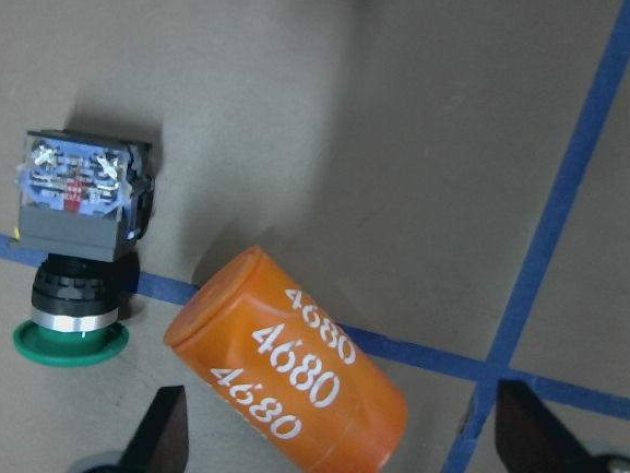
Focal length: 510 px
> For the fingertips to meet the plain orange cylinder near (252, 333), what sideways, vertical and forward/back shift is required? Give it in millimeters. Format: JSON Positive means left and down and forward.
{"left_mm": 26, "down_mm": -21, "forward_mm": -2}
